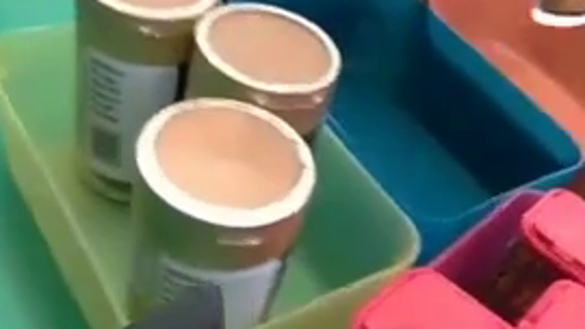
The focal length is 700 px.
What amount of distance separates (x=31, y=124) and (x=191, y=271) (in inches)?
6.29

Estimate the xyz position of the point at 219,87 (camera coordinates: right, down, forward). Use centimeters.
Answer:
(-2.6, -2.9, 27.0)

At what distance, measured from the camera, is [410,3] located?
0.441 m

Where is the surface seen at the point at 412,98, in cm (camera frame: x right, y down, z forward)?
(7.9, -4.3, 45.4)

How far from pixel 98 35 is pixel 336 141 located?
111 mm

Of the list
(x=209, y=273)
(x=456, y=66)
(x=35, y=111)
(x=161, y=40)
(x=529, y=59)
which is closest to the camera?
(x=209, y=273)

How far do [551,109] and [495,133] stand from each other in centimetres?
11.7

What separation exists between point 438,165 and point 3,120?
0.244 metres

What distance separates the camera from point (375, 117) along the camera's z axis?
450mm

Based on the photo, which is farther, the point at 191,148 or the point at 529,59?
the point at 529,59

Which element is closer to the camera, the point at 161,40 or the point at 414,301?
the point at 414,301

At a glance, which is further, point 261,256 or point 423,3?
point 423,3

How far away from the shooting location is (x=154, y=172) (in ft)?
0.727

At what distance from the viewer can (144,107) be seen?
31.0 centimetres

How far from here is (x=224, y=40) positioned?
11.28 inches

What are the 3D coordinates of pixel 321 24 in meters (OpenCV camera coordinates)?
(0.020, -0.088, 0.450)

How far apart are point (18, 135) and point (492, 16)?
364mm

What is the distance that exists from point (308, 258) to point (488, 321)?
12.8 centimetres

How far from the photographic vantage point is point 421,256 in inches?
12.10

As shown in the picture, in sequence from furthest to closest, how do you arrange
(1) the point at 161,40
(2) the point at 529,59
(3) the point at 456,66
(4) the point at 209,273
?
1. (2) the point at 529,59
2. (3) the point at 456,66
3. (1) the point at 161,40
4. (4) the point at 209,273

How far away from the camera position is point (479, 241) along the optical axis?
30.6cm

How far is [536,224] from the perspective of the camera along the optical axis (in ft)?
0.936

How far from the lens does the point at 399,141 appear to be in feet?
1.431
